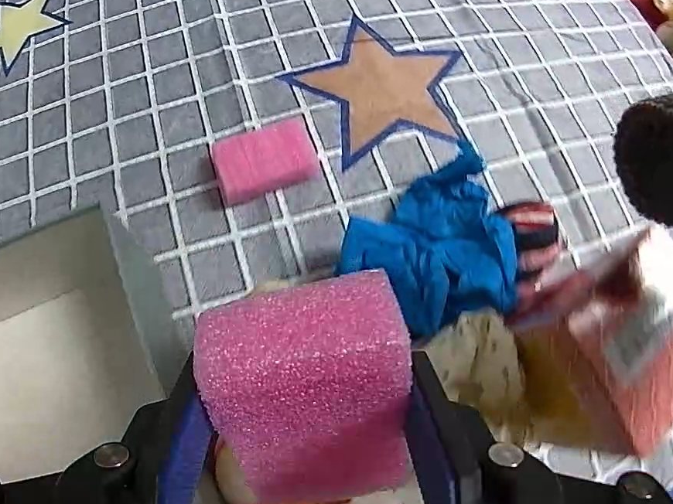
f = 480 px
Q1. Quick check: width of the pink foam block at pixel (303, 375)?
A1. 4.4 cm.

